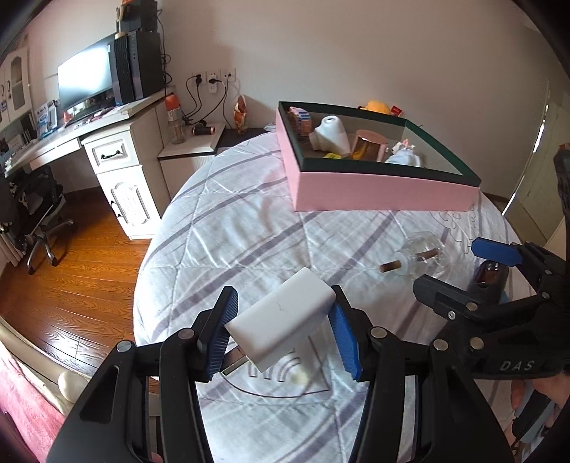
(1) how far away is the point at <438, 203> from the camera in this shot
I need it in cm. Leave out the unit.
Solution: 23.3
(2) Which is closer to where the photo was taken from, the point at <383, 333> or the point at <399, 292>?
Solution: point at <383, 333>
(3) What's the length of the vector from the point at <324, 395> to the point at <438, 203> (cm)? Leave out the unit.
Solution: 26.2
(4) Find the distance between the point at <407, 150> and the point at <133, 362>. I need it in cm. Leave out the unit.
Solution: 34.3
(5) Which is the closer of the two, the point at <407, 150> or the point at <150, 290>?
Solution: point at <150, 290>
